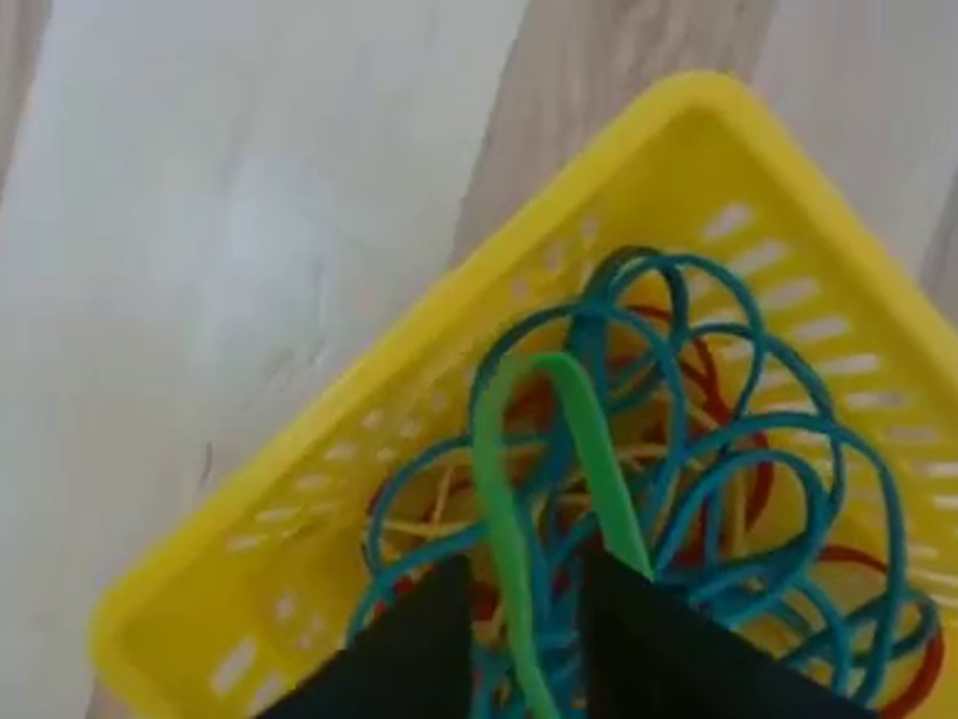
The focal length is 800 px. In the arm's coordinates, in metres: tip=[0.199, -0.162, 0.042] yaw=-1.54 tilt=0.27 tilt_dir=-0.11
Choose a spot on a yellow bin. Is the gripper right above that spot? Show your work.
Yellow bin: at (823, 321)
Where the gripper would land: (519, 563)
Offset right in the image ≈ 0.042 m
Offset up in the image ≈ 0.037 m
Image right, in the arm's axes = (cos(yaw), sin(yaw)) = (cos(-1.54), sin(-1.54)) = (0.031, -1.000)
Image up, in the arm's axes = (-sin(yaw), cos(yaw)) = (1.000, 0.031)
Move = offset right × image right + offset up × image up = 0.042 × (0.031, -1.000) + 0.037 × (1.000, 0.031) = (0.038, -0.041) m
New position = tip + move = (0.199, -0.162) + (0.038, -0.041) = (0.237, -0.203) m
Distance to move = √(0.038² + (-0.041)²) = 0.056 m
Lined up (within 0.02 m)? 0.056 ≥ 0.02, so no
